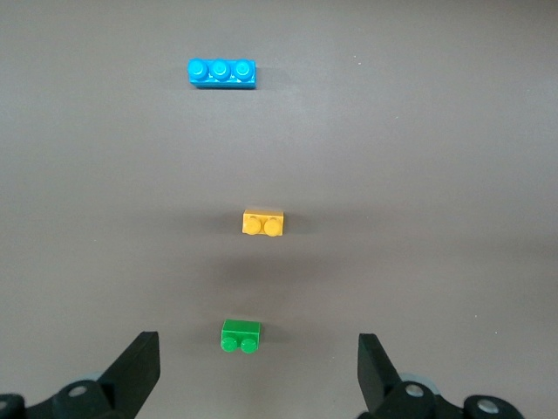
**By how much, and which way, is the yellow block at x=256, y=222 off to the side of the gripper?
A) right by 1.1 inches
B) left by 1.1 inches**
B

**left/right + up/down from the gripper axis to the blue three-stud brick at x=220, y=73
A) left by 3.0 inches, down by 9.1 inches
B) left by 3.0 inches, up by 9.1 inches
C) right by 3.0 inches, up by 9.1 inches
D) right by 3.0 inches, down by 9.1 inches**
B

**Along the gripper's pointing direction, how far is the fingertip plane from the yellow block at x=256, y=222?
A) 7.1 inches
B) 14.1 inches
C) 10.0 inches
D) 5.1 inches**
B

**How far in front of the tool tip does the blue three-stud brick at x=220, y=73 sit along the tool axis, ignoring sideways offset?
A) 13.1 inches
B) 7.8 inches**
A

